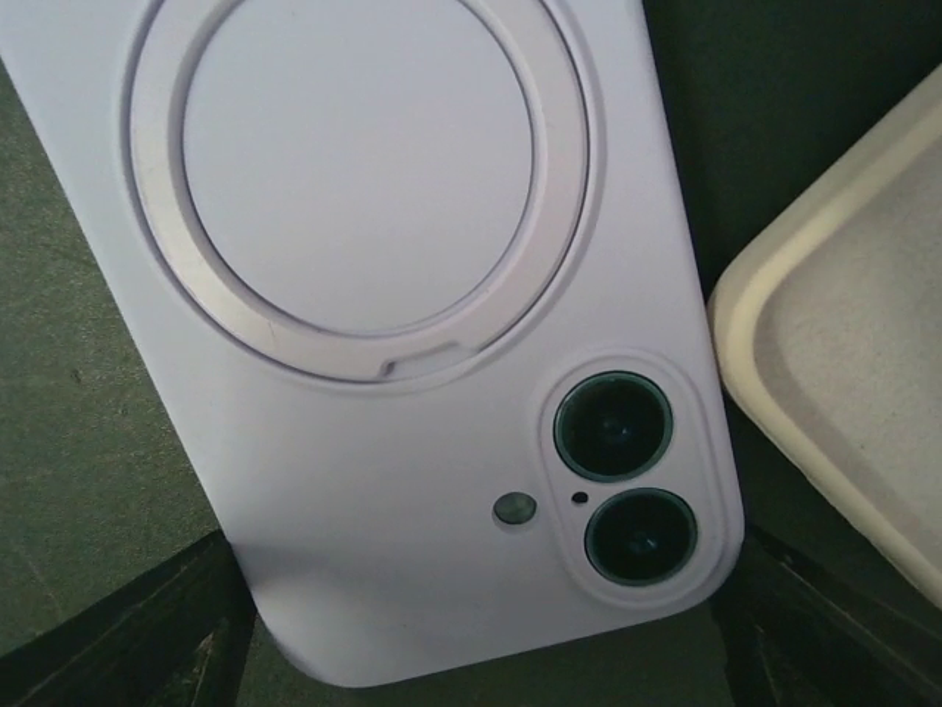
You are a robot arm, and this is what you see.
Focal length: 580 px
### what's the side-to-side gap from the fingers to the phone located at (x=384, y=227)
1.3 centimetres left

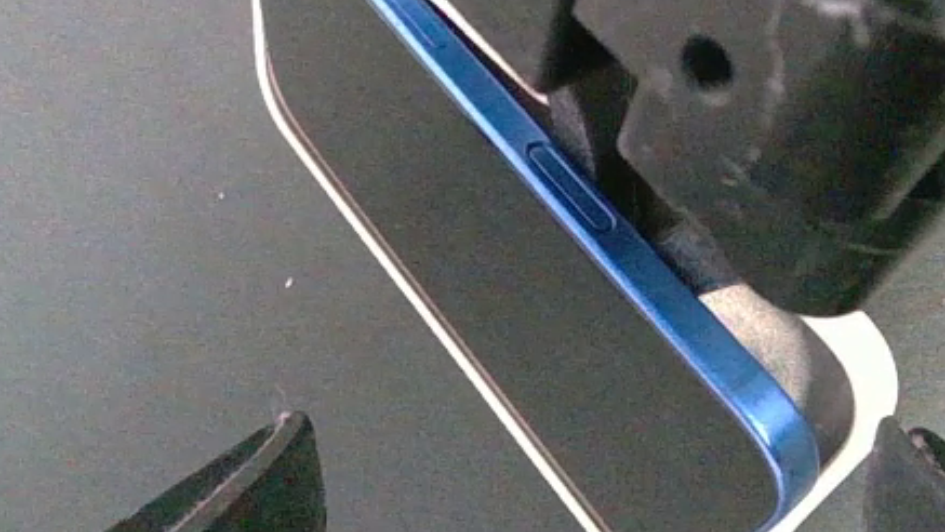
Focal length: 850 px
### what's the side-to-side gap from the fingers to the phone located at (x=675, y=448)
1.2 centimetres right

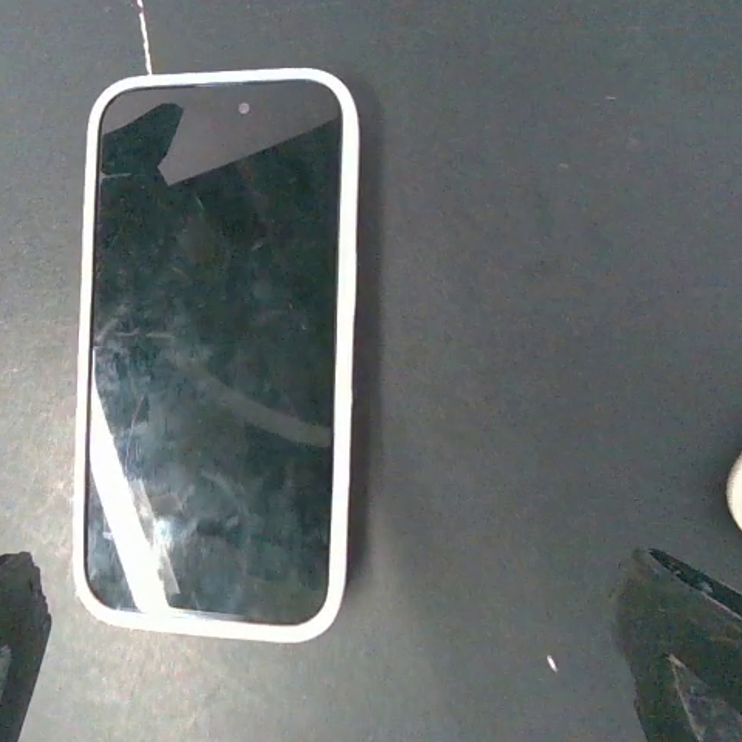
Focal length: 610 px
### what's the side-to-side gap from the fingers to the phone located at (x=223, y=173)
2.9 centimetres left

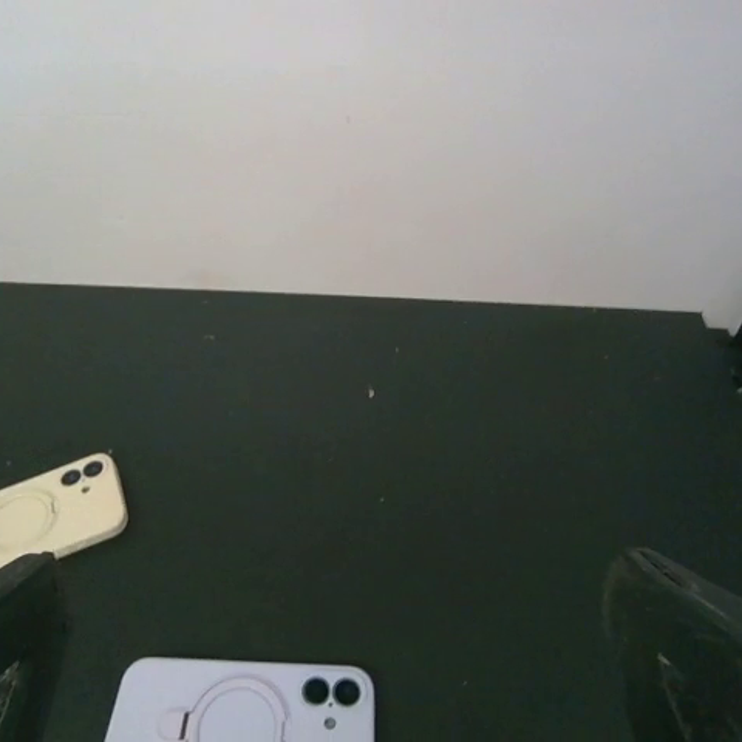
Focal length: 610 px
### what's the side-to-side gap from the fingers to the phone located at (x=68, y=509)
19.6 centimetres left

